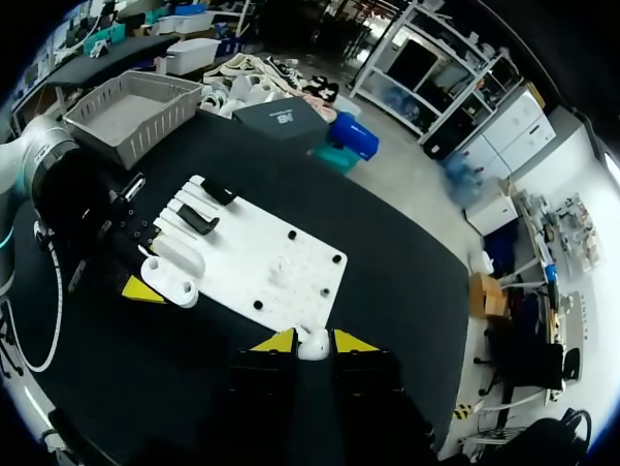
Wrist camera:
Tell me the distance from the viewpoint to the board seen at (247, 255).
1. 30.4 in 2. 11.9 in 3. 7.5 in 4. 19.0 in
2.
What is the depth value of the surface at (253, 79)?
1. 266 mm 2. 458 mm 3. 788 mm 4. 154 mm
3.
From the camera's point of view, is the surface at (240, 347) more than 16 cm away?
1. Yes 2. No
1.
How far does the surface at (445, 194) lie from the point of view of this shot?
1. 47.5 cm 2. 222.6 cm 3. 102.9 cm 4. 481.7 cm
2.
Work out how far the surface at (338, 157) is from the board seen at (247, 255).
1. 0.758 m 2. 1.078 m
2.
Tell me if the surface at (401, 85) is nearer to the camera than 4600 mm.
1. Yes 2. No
1.
